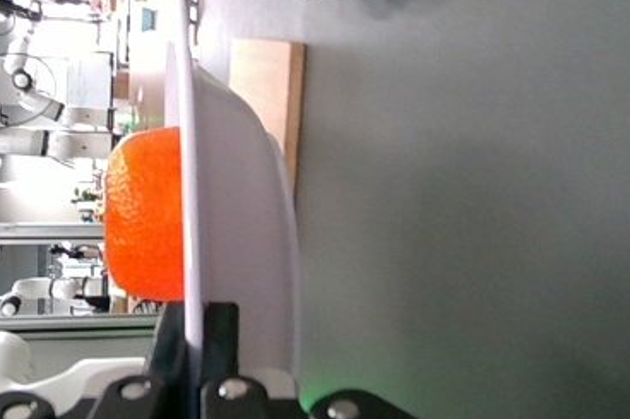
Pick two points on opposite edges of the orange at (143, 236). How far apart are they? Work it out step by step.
True span ≈ 5.5 cm
Edge pixels: (143, 132), (143, 296)
Span in pixels = 296 − 132 = 164 px
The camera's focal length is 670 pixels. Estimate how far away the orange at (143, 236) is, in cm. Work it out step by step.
Depth = focal length × true span / span in pixels = 670 × 5.5 / 164 = 22.5 cm
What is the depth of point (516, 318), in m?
0.348
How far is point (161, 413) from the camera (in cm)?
11.6
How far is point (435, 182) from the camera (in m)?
0.437
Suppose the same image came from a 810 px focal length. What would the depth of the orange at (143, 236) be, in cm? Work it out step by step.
Depth = focal length × true span / span in pixels = 810 × 5.5 / 164 = 27.2 cm
